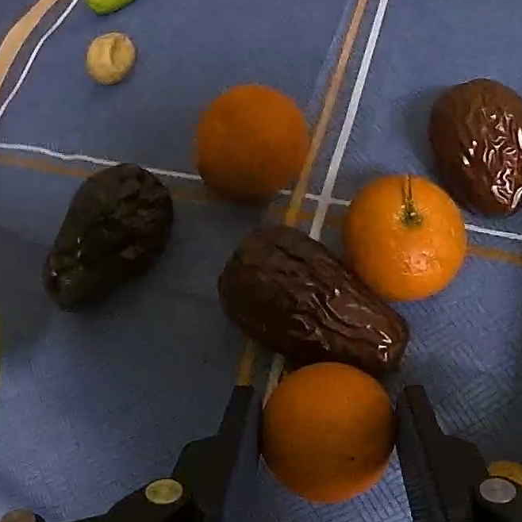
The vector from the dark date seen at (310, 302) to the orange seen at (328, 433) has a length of 3.5 cm.
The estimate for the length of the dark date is 5.4 cm.
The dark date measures 3.0 cm across.
